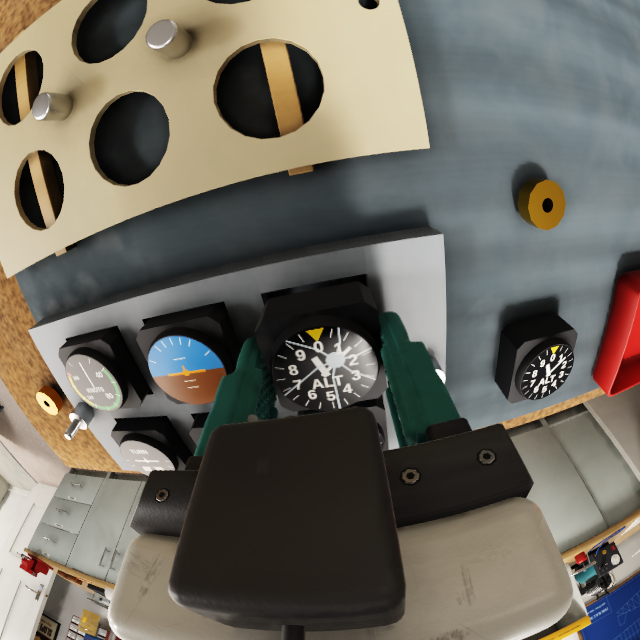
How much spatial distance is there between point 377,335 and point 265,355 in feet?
0.167

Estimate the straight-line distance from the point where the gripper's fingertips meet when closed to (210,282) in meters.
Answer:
0.068

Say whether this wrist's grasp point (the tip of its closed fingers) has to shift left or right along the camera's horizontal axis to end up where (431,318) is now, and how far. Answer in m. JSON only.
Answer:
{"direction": "right", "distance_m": 0.060}

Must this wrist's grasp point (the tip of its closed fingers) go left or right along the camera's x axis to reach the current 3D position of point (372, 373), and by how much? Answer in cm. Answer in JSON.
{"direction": "right", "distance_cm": 2.1}

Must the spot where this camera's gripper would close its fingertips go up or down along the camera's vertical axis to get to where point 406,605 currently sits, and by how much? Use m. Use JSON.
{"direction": "down", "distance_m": 0.033}

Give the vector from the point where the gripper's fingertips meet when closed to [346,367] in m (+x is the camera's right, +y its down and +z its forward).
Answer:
(0.009, 0.007, -0.019)

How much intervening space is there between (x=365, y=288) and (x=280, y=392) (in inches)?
2.56

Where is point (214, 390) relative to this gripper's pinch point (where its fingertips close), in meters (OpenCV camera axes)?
(-0.060, 0.025, 0.009)

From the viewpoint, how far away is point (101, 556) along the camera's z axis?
1.074 meters

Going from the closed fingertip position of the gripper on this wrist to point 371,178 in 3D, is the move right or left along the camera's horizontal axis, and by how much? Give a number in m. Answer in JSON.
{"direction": "right", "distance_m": 0.024}

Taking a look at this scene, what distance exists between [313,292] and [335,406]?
55 mm

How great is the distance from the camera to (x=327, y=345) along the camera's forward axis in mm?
133

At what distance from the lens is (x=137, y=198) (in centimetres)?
13.9

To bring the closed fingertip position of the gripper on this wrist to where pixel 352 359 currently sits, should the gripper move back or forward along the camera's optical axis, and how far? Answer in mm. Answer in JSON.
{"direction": "back", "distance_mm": 21}

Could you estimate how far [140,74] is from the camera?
0.108 meters

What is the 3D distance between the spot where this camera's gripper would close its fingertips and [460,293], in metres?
0.094

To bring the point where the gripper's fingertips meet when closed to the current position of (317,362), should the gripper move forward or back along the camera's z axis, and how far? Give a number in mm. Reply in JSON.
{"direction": "back", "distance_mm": 21}

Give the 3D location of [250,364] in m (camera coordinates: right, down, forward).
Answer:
(-0.029, 0.019, 0.133)

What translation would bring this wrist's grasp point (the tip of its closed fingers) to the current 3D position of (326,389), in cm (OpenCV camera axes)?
(0.1, 1.8, -1.4)

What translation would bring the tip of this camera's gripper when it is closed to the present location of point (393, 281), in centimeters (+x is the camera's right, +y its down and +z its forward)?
(3.5, -3.4, 0.2)
